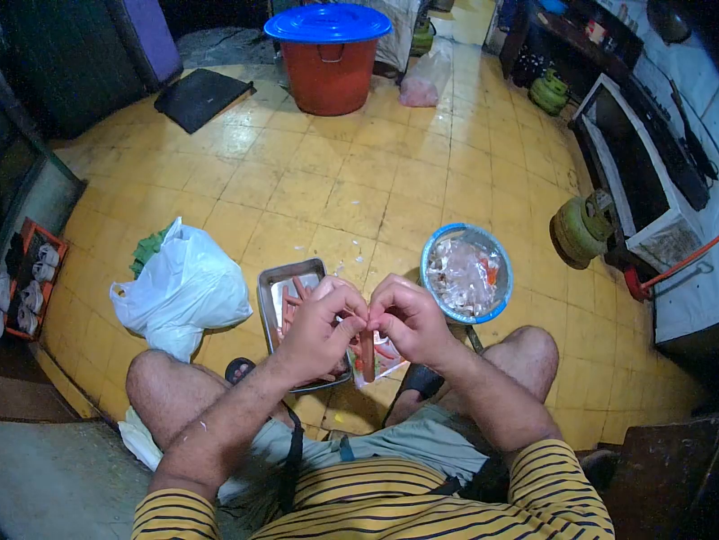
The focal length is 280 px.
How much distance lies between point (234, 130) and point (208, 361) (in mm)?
945

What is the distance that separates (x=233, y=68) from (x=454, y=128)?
126.0cm

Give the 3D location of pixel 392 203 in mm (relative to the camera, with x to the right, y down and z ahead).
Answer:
(114, -226, 935)

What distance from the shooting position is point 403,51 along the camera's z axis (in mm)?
986

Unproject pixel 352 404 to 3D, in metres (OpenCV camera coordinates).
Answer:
(-0.015, 0.373, 0.712)

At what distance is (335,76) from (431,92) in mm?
489

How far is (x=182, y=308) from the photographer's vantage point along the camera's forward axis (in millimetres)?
612

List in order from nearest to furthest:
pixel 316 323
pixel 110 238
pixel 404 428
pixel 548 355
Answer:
pixel 316 323 → pixel 548 355 → pixel 404 428 → pixel 110 238

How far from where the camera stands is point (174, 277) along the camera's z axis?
25.30 inches

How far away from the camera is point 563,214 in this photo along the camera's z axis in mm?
829

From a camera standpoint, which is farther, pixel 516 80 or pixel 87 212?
pixel 516 80

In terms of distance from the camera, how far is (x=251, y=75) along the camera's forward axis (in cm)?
114.4

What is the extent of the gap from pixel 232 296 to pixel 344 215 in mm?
441

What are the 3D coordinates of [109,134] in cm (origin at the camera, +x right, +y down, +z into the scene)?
(-146.4, -81.4, 98.9)

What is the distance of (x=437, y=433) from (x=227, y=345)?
2.025 feet

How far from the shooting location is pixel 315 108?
1016mm

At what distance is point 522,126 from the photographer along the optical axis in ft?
3.771

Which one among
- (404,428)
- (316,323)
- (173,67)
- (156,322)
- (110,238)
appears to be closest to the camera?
(316,323)

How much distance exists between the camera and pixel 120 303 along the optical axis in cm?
61.5

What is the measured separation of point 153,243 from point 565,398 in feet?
4.955

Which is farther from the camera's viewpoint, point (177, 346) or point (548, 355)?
point (177, 346)

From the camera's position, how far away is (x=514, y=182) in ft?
3.314

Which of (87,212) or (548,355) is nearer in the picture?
(548,355)
